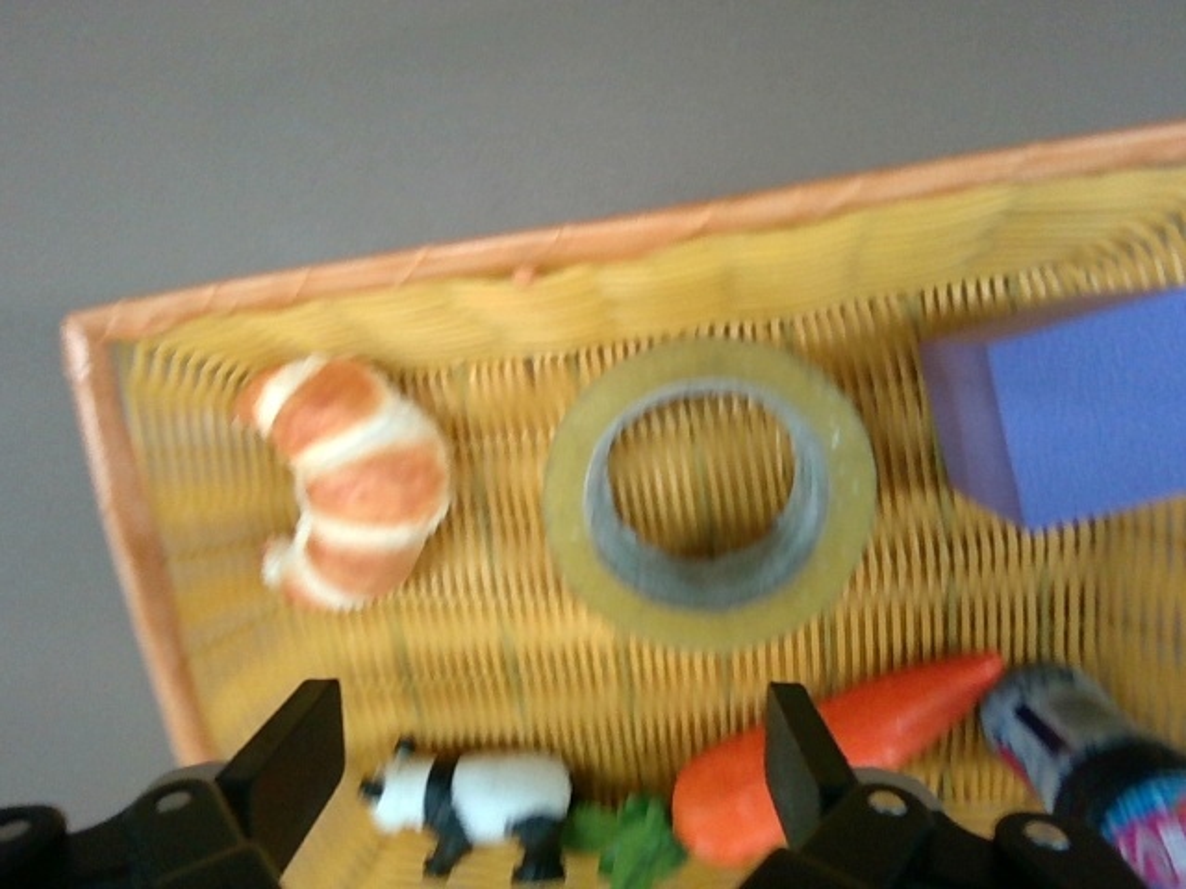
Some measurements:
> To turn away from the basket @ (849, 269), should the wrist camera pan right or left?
Left
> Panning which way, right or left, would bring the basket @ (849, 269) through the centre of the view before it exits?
Right
